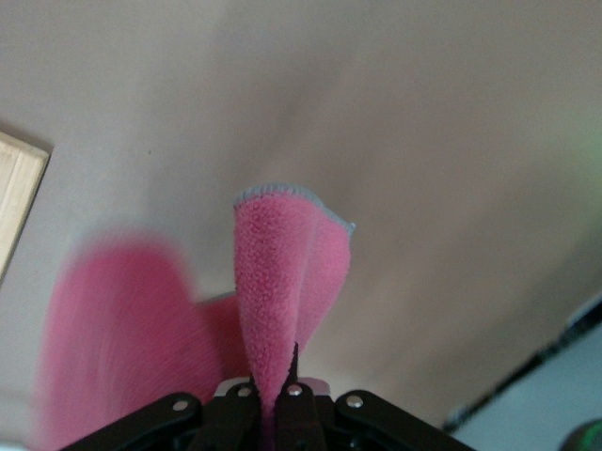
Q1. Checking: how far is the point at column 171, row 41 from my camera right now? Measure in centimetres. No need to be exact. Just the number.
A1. 31

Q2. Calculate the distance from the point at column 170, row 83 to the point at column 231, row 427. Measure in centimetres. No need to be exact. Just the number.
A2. 31

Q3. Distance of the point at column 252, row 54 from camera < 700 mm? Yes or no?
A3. Yes

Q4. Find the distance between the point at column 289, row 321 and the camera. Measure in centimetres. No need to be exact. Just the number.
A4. 13

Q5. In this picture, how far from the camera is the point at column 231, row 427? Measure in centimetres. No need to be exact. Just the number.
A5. 9

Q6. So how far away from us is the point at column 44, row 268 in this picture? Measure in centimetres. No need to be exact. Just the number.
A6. 40

